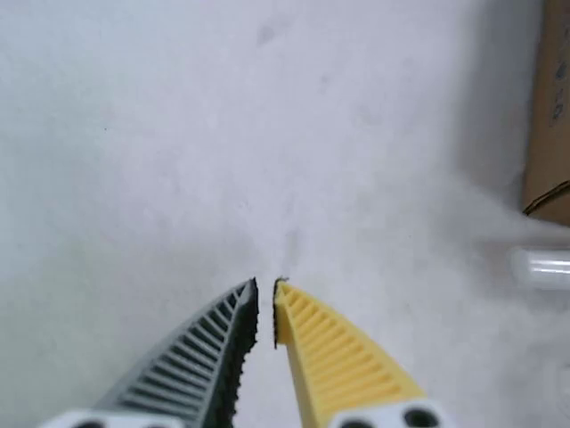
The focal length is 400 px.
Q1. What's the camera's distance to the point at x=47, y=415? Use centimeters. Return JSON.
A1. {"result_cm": 16.0}

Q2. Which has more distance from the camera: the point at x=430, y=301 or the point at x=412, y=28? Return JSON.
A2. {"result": "point at x=412, y=28"}

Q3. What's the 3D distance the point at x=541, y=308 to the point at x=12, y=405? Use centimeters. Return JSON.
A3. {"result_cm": 22.1}

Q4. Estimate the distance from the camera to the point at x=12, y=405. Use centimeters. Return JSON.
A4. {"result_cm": 16.1}

